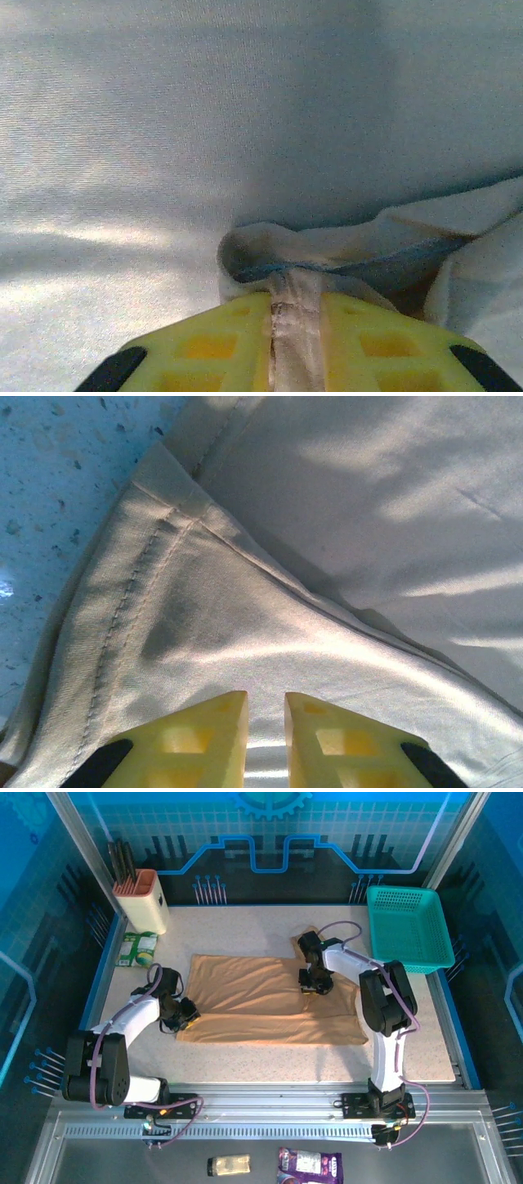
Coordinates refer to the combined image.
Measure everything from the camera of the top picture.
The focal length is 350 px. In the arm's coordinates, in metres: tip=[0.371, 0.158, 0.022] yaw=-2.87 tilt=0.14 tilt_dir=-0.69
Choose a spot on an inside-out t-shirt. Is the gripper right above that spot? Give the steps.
Inside-out t-shirt: at (519, 271)
Spot straight below the gripper: (295, 310)
Gap right in the image ~ 0.058 m
Gap up in the image ~ 0.010 m
Image right, in the arm's axes = (cos(yaw), sin(yaw)) = (cos(-2.87), sin(-2.87)) = (-0.963, -0.268)
Image up, in the arm's axes = (-sin(yaw), cos(yaw)) = (0.268, -0.963)
Move = gap right * image right + gap up * image up = 0.058 * (-0.963, -0.268) + 0.010 * (0.268, -0.963) = (-0.053, -0.025) m
Target = tip + move = (0.371, 0.158) + (-0.053, -0.025) = (0.318, 0.133) m
Distance to move = sqrt((-0.053)**2 + (-0.025)**2) = 0.059 m
Lined up (within 0.02 m)? 0.059 >= 0.02, so no
